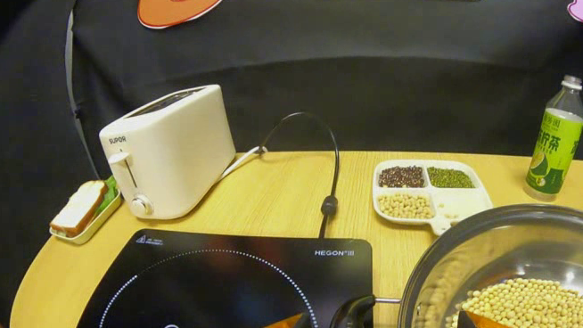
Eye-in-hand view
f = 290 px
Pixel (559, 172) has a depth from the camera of 247 mm.
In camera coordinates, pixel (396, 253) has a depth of 257 mm.
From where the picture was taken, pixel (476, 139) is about 515 mm away.
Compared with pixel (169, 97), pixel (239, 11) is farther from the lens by 77 mm.
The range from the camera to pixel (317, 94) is 578 mm.
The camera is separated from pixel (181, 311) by 187 mm.
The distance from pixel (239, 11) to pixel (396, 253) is 612 mm.
